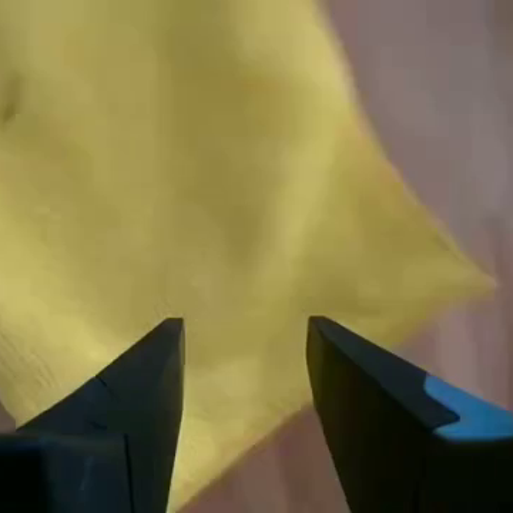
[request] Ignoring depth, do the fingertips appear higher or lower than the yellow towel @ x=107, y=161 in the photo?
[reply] The fingertips are lower in the photo.
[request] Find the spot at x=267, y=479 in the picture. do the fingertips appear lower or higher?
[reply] In the picture, the fingertips appear higher than the spot at x=267, y=479.
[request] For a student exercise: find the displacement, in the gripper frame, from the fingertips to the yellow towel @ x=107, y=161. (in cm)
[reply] Shift 4.2 cm left, 3.3 cm up and 5.2 cm forward.
